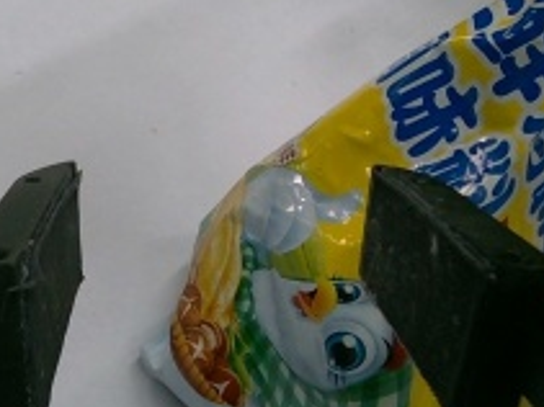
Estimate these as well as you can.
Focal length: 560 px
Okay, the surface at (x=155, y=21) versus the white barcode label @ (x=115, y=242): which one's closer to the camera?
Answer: I'd need a view that shows the white barcode label, and this one doesn't.
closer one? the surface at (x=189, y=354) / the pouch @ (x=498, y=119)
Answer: The pouch @ (x=498, y=119)
